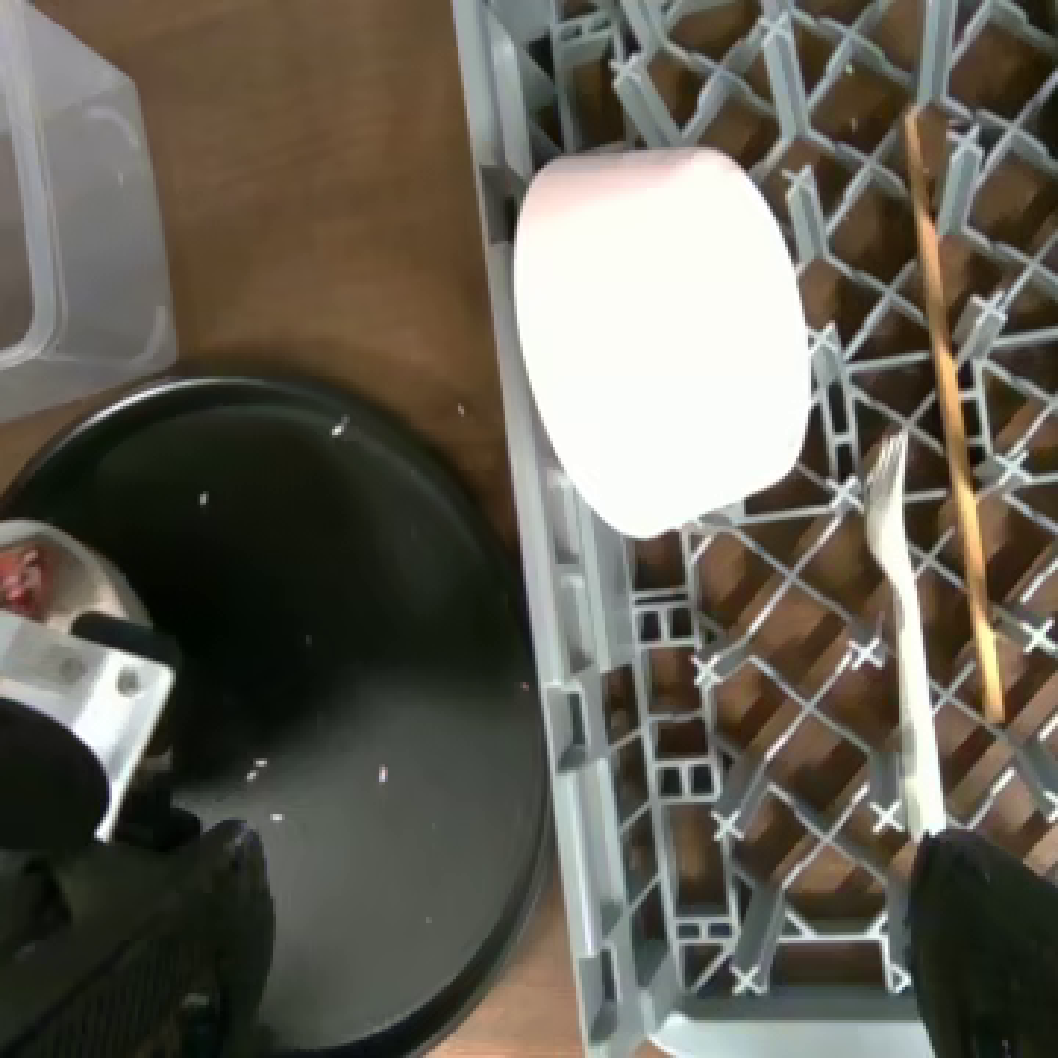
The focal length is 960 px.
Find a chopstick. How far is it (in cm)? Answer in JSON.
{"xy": [909, 127], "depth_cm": 38.0}
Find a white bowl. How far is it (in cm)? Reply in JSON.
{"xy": [662, 321], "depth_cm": 24.5}
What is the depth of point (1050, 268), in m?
0.371
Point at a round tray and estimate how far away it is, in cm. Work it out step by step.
Position in the image: (295, 539)
Edge pixels: (174, 383), (481, 995)
Apparent span = √((481 - 174)² + (995 - 383)²) = 685 px
Real span ≈ 33.3 cm
Depth = focal length · real span / apparent span = 960 · 33.3 / 685 = 46.7 cm
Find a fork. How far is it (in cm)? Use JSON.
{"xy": [924, 792], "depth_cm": 36.7}
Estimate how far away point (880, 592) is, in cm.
39.2
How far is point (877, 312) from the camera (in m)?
0.380
